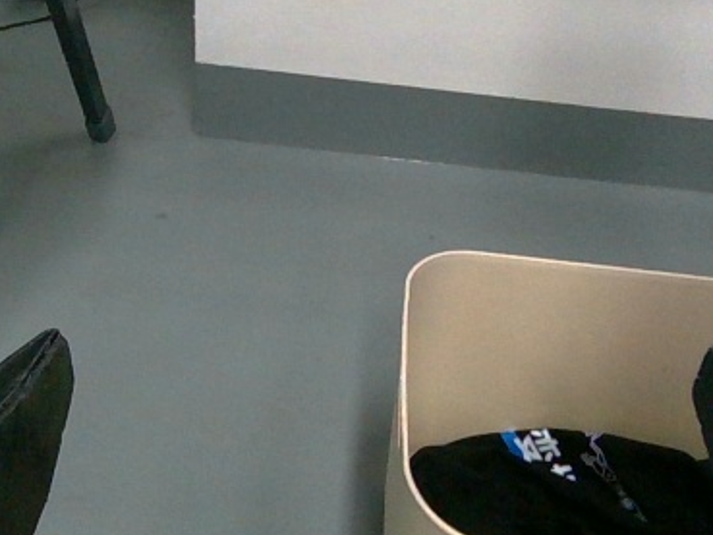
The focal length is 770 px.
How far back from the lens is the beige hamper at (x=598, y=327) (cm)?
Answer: The camera sees the beige hamper at (x=598, y=327) at a depth of 63 centimetres.
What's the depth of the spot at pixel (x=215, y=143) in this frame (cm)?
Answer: From the lens, the spot at pixel (x=215, y=143) is about 121 centimetres away.
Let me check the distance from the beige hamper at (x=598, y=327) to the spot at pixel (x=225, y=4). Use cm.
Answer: As the crow flies, the beige hamper at (x=598, y=327) to the spot at pixel (x=225, y=4) is 71 centimetres.
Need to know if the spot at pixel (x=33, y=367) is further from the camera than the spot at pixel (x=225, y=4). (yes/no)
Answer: No.
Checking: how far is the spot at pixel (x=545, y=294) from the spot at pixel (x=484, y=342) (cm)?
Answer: Measured point to point, the spot at pixel (x=545, y=294) and the spot at pixel (x=484, y=342) are 7 centimetres apart.
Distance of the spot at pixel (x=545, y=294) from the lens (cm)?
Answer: The spot at pixel (x=545, y=294) lies at roughly 62 centimetres from the camera.
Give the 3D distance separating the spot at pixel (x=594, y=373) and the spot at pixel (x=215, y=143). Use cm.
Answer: From the spot at pixel (x=594, y=373) to the spot at pixel (x=215, y=143) it is 75 centimetres.
